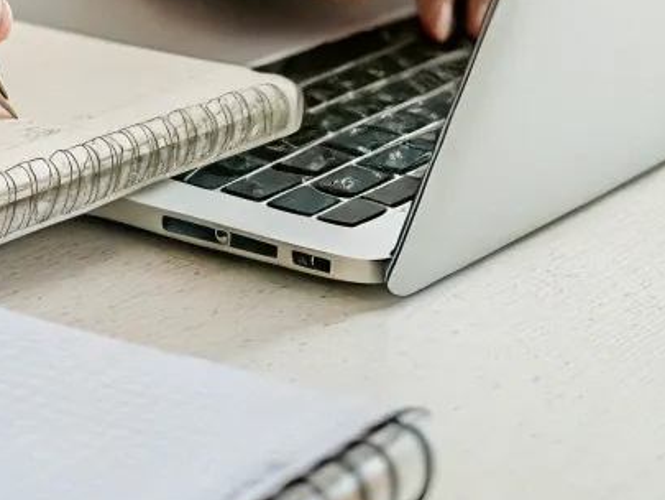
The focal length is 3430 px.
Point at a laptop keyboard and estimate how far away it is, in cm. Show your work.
Position in the image: (350, 129)
Endpoints: (247, 199), (468, 41)
Size in pixels = √((468 - 247)² + (199 - 41)²) = 272 px
Real size ≈ 6.7 cm
Distance = focal length × real size / size in pixels = 3430 × 6.7 / 272 = 84.5 cm
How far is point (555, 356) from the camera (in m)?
0.741
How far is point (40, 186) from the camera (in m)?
0.764
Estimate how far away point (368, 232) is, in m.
0.776
